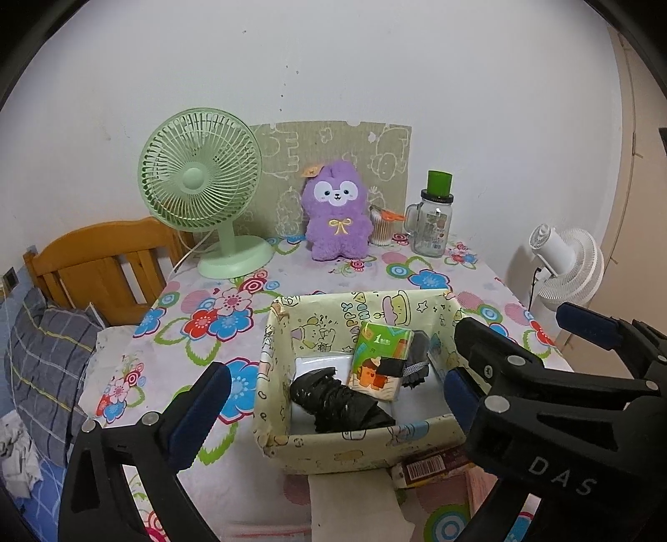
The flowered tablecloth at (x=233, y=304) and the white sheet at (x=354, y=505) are 13.8 in apart.
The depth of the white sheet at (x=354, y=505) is 5.9 in.
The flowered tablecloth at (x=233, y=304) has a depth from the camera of 16.0 in.
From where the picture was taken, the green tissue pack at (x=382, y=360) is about 9.3 in away.
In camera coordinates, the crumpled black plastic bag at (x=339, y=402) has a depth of 8.7 in.
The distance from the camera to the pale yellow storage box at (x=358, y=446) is 5.5 in.
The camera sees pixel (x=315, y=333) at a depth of 11.0 in.
